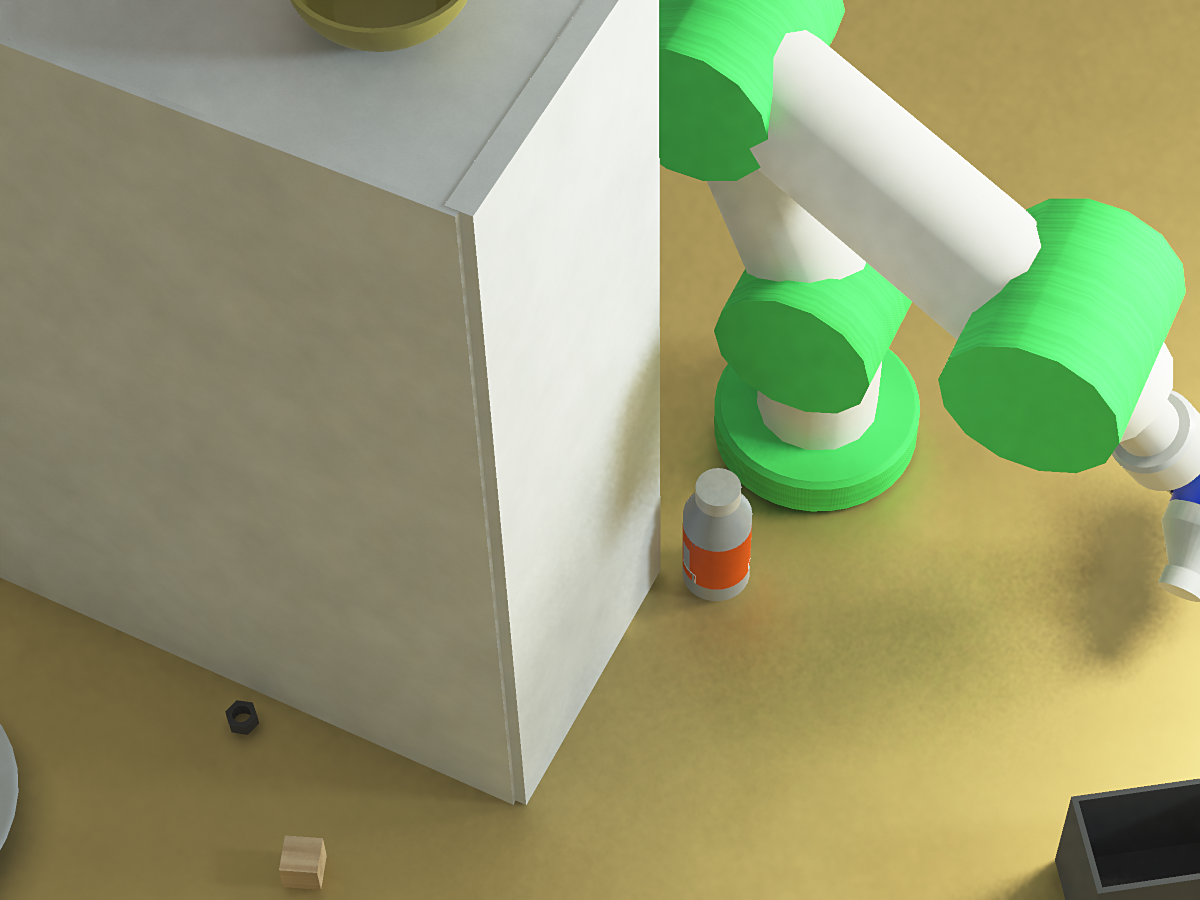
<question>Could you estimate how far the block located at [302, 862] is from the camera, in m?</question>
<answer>1.7 metres.</answer>
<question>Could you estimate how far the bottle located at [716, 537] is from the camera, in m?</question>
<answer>1.8 metres.</answer>
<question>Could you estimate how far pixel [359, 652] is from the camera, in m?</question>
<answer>1.7 metres.</answer>
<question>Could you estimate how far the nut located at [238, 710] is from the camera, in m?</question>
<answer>1.8 metres.</answer>
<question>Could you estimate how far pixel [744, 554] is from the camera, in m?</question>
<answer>1.8 metres.</answer>
